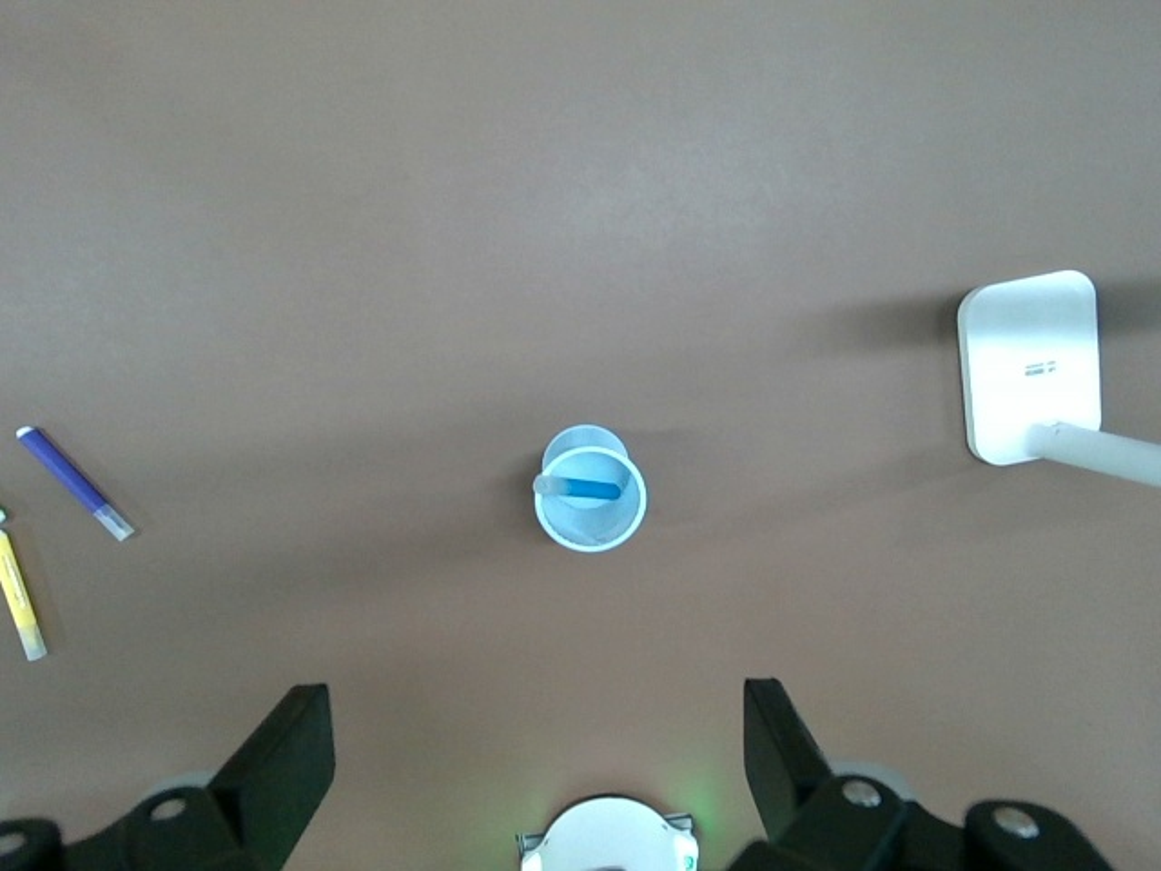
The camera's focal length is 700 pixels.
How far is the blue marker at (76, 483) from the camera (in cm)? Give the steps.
Real size: about 13.1 cm
Edges: (23, 428), (127, 535)
Size in the image = sqrt((127 - 23)^2 + (535 - 428)^2) = 149 px
Depth = focal length * real size / size in the image = 700 * 13.1 / 149 = 61.5 cm
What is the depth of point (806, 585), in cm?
69.5
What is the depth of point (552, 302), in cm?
63.2
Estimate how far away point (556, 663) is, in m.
0.708
